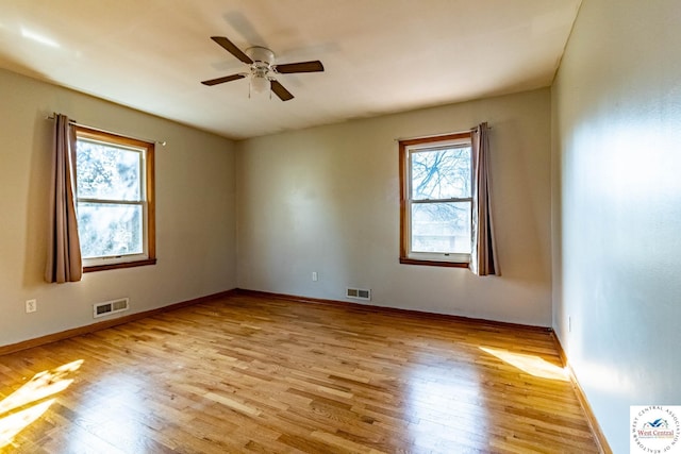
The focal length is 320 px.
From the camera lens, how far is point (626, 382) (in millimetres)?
1377

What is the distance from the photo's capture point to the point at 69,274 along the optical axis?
130 inches

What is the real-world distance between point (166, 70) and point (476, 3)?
265 cm

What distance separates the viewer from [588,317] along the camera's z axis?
1977mm

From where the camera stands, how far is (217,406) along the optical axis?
2088 mm

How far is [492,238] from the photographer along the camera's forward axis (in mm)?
3545

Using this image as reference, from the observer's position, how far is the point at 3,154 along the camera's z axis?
118 inches

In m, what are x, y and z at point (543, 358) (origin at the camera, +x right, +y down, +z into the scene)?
(1.76, 1.15, 2.78)

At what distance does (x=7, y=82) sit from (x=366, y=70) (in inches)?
133

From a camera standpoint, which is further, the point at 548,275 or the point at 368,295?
the point at 368,295

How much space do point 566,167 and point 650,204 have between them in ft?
5.54

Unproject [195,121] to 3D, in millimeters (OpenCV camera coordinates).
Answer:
(-2051, -1488, 4512)

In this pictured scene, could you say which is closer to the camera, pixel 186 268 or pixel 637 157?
pixel 637 157

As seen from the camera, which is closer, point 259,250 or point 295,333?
point 295,333

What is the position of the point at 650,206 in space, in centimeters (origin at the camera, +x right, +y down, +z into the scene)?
(112, -7, 115)

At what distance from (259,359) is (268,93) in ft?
8.99

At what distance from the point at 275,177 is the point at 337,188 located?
1.19 m

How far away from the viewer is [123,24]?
2.28m

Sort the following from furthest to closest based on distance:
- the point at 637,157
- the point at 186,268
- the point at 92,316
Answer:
the point at 186,268 > the point at 92,316 > the point at 637,157

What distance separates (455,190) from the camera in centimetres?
396

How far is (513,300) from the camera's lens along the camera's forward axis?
142 inches

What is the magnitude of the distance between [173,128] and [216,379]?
141 inches

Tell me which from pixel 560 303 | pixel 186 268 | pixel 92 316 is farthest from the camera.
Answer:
pixel 186 268
